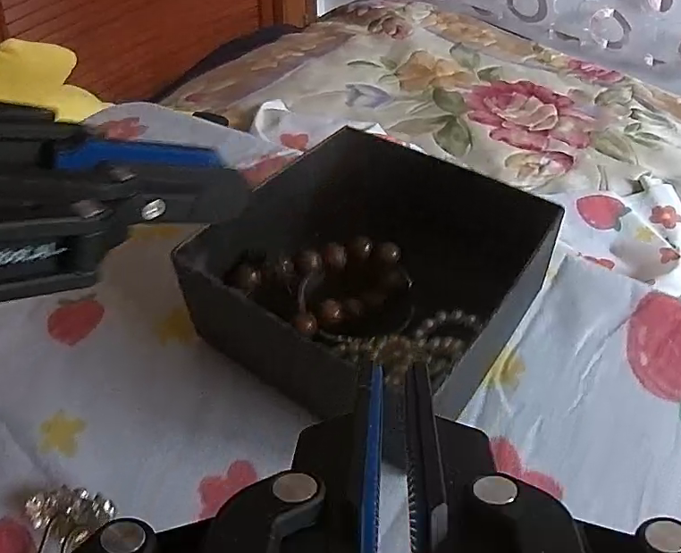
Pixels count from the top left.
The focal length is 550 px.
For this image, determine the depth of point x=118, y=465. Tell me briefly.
Roughly 0.213 meters.
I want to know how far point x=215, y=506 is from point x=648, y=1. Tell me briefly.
Estimated: 1.935 meters.
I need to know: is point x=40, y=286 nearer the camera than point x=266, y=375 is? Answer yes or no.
yes
